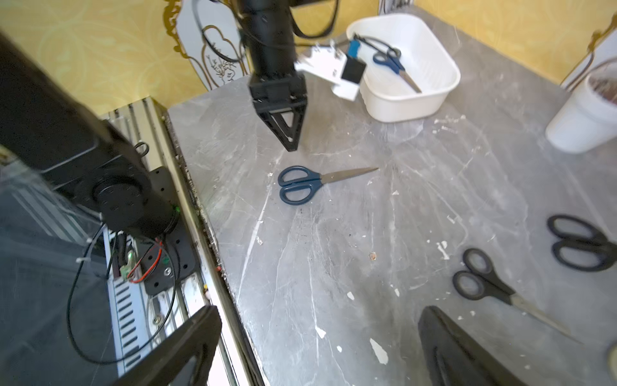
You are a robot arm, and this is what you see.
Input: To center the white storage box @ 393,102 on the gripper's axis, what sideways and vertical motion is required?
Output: right: 13.3 cm, then up: 5.3 cm
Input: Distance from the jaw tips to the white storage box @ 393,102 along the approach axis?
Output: 33.3 cm
